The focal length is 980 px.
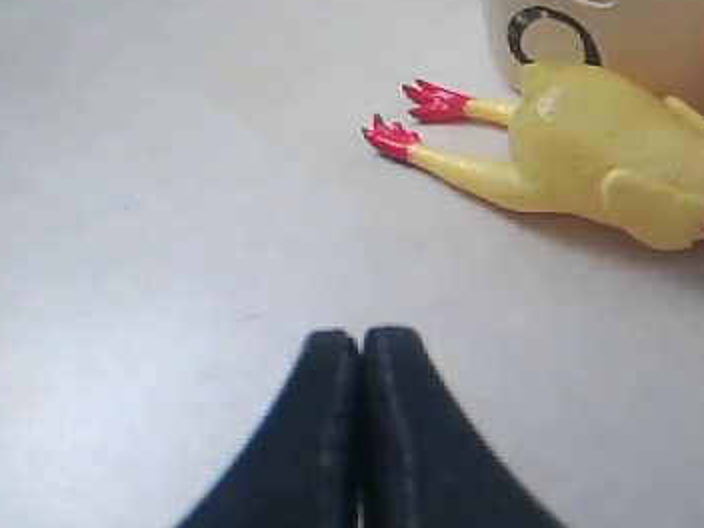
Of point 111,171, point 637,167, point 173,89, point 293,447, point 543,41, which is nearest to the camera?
point 293,447

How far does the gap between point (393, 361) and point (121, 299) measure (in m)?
0.472

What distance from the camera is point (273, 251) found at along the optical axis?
56.2 centimetres

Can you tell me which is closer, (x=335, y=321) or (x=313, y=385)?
(x=313, y=385)

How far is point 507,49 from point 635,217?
15.6 centimetres

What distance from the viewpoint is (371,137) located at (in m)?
0.596

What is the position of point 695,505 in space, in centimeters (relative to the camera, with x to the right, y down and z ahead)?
(13.8, 9.6, 41.4)

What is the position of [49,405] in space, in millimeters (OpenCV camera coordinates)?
(-154, 70, 518)

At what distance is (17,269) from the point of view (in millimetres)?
595

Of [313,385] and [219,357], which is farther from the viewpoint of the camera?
[219,357]

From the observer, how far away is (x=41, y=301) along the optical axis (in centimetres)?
57.2

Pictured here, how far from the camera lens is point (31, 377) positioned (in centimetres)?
53.4

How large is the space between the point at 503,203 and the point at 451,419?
0.444m

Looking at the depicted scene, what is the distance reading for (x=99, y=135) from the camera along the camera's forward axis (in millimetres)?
674

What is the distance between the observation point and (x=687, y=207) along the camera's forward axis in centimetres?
46.6

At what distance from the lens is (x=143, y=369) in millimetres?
522

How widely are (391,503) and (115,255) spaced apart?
52.2 cm

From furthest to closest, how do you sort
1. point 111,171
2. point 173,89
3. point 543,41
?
point 173,89, point 111,171, point 543,41

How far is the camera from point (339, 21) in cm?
71.2

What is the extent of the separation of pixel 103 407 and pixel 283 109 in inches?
9.33

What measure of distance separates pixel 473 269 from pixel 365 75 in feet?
0.646

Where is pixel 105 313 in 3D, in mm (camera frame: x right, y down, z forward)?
(-137, 26, 556)
